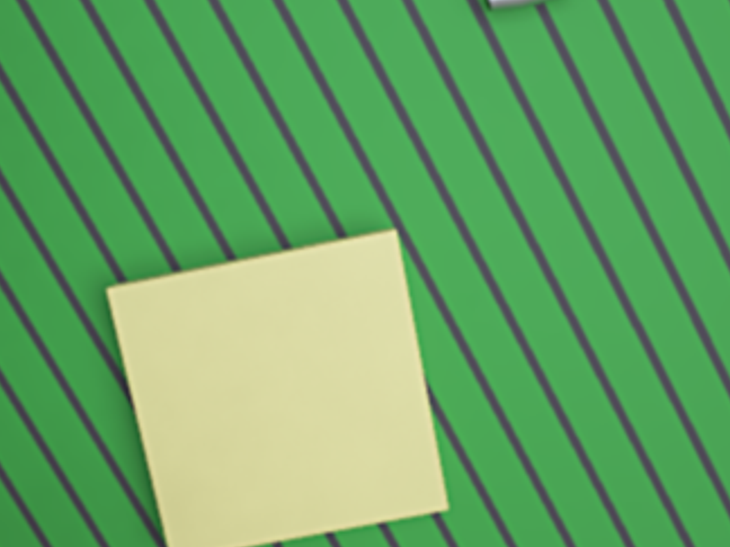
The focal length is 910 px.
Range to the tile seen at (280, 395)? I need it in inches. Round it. 9 in
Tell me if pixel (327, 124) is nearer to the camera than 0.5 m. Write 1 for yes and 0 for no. 1
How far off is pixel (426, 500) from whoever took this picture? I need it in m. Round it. 0.24 m
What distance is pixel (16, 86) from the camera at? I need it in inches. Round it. 9 in
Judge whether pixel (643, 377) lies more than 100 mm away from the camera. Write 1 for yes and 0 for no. 1
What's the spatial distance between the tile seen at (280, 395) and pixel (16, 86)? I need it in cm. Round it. 10 cm
